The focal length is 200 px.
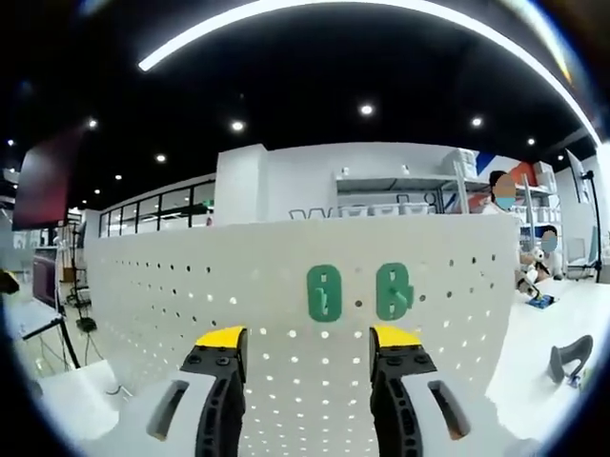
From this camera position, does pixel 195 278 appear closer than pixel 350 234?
No

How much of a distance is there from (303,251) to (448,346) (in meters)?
0.15

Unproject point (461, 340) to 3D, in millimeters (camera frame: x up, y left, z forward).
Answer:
(-94, -137, 122)

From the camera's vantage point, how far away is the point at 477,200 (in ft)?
7.26

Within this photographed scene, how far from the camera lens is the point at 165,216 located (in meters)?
3.60

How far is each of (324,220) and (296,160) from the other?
109.54 inches

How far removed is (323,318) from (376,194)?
102.54 inches

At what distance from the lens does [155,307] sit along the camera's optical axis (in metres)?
0.18

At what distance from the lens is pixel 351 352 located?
140mm

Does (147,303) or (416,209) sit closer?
(147,303)

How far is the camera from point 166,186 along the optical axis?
3.76 m

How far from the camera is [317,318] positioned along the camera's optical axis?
0.15 meters

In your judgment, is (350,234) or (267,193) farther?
(267,193)

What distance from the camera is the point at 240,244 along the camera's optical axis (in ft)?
0.53

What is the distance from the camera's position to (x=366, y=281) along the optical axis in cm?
14.1

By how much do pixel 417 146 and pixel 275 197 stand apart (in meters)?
2.26

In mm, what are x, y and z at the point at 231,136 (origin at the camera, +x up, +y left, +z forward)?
(1584, 1230, 2780)

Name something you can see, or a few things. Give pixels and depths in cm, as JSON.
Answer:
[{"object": "white perforated mounting plate", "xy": [191, 295], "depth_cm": 16.9}]
